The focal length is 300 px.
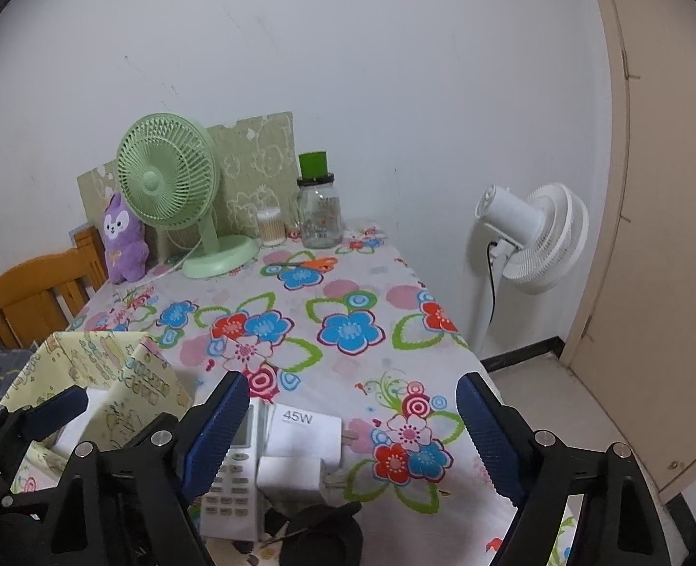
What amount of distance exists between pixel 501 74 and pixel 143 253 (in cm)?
99.1

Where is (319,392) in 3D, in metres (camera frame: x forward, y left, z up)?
(0.282, 0.028, -0.108)

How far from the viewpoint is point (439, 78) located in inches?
22.63

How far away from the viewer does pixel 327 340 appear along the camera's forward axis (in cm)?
35.2

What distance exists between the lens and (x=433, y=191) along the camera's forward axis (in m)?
0.719

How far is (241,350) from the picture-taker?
34.2cm

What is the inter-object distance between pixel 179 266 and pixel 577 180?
1.193 metres

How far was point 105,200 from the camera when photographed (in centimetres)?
56.4

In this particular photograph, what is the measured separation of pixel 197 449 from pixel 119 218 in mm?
700

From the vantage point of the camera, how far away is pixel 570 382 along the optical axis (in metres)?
1.008

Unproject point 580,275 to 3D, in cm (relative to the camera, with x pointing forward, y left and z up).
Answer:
(93.6, -92.6, 4.2)

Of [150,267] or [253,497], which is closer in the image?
[253,497]

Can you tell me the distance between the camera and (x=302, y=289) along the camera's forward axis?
460mm

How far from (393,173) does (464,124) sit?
23.2cm

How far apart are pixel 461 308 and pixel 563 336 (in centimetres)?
65.8

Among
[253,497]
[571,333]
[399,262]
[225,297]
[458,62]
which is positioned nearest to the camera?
[253,497]

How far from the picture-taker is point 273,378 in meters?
0.303

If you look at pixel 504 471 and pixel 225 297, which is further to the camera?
pixel 225 297

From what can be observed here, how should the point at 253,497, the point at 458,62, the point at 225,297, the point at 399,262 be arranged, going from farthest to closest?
the point at 458,62
the point at 399,262
the point at 225,297
the point at 253,497

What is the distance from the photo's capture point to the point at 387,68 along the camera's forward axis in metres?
0.553

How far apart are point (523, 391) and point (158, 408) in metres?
1.254

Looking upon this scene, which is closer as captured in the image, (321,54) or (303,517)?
(303,517)

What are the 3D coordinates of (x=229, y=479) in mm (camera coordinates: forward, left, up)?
(170, 86, -140)
